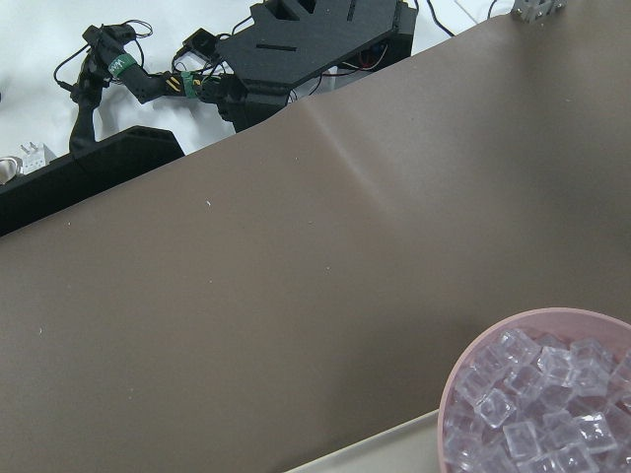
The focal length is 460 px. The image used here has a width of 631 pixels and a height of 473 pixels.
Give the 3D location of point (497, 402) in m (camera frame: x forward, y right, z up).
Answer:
(0.354, 0.140, -0.126)

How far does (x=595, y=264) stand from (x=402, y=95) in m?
0.289

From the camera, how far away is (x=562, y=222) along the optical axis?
0.483m

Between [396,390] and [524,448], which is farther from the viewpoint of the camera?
[396,390]

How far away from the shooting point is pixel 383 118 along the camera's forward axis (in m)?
0.554

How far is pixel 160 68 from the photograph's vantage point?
754mm

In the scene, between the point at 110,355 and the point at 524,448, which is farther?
the point at 110,355

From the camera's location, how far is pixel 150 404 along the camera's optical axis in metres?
0.434

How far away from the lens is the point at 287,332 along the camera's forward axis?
1.490 feet

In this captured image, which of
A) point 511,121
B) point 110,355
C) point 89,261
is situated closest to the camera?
point 110,355

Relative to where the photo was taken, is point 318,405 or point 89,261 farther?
point 89,261

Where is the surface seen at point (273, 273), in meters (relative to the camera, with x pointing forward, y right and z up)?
(0.481, -0.044, -0.036)

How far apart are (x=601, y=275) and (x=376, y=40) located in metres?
0.384

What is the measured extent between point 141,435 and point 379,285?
0.874 ft

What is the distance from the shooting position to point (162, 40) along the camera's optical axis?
0.777m

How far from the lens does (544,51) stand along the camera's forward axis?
0.581 metres

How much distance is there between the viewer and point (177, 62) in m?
0.756

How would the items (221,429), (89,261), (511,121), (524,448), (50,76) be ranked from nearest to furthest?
1. (524,448)
2. (221,429)
3. (89,261)
4. (511,121)
5. (50,76)

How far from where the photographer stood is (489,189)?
19.87 inches

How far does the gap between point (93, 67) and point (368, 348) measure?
1.841 ft

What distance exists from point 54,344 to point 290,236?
0.866 feet

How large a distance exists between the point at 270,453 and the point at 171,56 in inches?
25.24

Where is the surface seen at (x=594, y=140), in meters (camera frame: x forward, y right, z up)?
(0.522, 0.317, 0.113)
